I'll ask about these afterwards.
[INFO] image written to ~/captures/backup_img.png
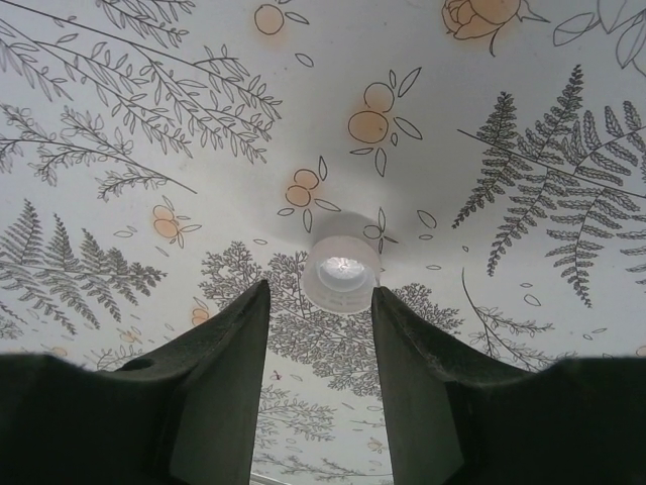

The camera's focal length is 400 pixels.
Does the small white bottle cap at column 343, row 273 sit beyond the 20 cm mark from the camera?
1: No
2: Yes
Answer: 1: No
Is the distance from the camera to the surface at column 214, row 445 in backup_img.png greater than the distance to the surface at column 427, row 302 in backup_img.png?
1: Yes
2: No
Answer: 2: No
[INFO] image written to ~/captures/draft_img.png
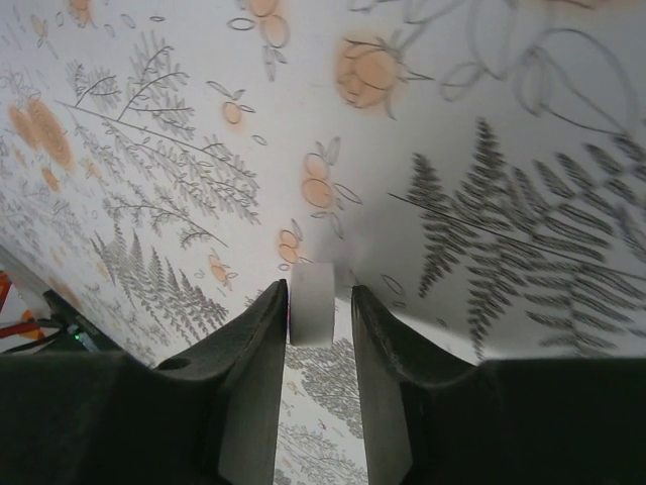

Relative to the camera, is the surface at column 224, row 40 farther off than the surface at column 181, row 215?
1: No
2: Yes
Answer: 1: No
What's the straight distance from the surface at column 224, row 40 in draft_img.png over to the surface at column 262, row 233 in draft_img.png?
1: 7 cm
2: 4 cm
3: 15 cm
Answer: 1: 7 cm
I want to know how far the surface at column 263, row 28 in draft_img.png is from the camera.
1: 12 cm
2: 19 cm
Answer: 1: 12 cm
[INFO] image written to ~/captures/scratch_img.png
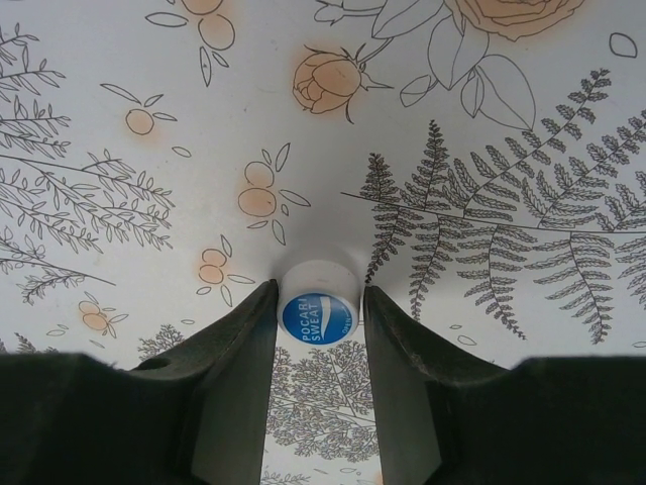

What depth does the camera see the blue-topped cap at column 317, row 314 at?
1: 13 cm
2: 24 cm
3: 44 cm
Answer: 1: 13 cm
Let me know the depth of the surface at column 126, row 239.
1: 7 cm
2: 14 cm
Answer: 2: 14 cm
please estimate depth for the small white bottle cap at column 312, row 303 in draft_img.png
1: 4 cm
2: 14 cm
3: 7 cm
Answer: 2: 14 cm
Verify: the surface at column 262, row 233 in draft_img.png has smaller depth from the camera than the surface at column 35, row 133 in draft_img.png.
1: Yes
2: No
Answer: 1: Yes
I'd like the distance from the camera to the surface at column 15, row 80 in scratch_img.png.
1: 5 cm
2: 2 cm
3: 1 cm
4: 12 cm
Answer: 4: 12 cm
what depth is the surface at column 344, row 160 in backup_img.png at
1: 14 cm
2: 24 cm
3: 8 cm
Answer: 1: 14 cm
